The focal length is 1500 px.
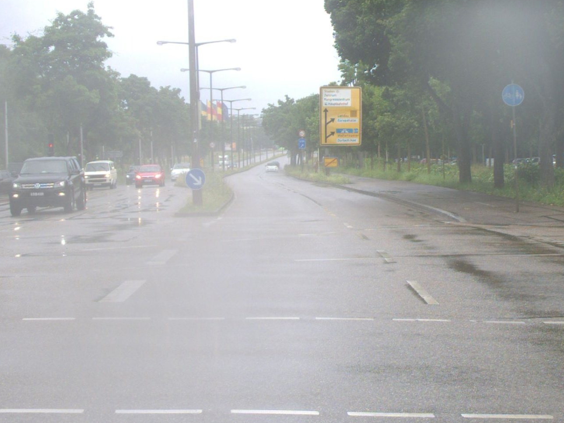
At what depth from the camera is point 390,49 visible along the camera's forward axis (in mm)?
69691

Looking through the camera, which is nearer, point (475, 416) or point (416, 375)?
point (475, 416)

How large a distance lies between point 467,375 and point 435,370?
0.29m

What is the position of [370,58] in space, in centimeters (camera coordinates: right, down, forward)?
(431, -735, 7252)

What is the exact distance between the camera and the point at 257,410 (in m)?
9.18

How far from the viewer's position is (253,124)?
138 ft

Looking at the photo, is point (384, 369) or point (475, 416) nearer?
point (475, 416)

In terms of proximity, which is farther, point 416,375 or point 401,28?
point 401,28

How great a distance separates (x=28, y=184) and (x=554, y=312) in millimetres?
33961

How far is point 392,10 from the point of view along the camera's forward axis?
59238 mm

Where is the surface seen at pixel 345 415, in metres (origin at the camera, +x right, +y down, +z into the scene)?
(0.38, 1.23, 9.11)

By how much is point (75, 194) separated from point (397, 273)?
2909 cm

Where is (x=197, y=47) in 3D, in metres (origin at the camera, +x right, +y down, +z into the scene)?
(-2.34, -4.53, 41.66)

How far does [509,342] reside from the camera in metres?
13.1

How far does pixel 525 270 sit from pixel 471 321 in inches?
218

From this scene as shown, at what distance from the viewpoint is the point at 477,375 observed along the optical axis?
10762mm

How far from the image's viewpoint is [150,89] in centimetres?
4165

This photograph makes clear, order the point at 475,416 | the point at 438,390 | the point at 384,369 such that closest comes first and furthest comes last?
1. the point at 475,416
2. the point at 438,390
3. the point at 384,369

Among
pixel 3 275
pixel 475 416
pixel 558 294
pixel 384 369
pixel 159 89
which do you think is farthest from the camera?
pixel 159 89

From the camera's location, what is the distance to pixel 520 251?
23.3m

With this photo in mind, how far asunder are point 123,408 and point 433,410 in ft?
6.24

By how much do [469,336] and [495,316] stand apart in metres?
1.50

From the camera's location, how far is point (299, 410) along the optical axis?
9208 mm
